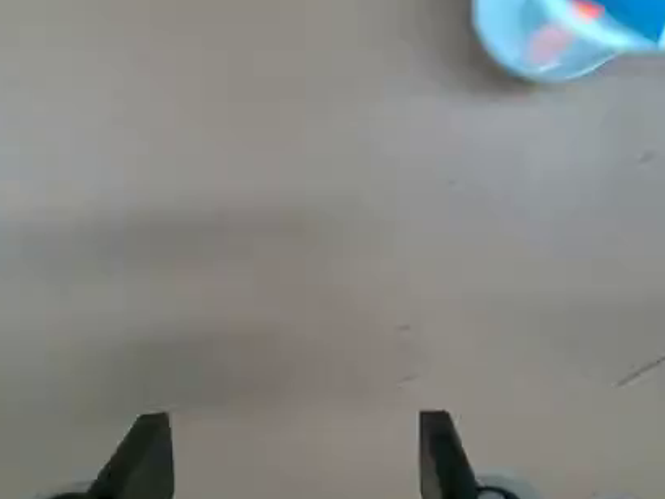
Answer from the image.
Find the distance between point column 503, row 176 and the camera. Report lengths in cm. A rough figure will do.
33 centimeters.
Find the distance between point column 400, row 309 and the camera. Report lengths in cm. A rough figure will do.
34 centimeters.
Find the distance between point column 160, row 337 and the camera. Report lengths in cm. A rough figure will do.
35 centimeters.
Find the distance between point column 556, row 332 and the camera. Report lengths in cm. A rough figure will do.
34 centimeters.
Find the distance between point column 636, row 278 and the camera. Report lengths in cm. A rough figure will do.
34 centimeters.
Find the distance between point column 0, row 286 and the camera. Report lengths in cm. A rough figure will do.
35 centimeters.
